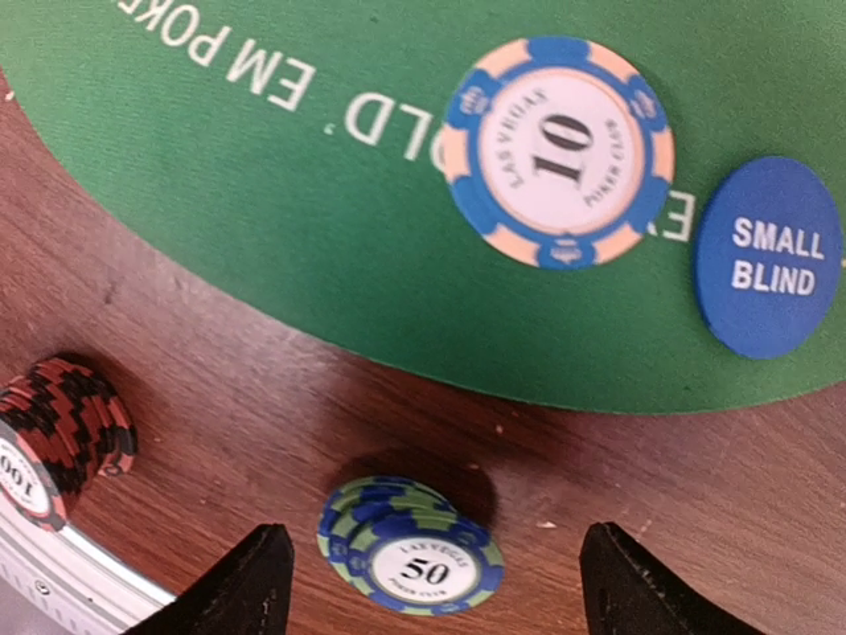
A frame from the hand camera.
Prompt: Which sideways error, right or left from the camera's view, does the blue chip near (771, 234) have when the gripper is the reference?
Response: Right

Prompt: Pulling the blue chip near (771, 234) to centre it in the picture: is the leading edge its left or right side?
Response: Left

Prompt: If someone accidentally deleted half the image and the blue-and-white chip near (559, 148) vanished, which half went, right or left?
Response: Right

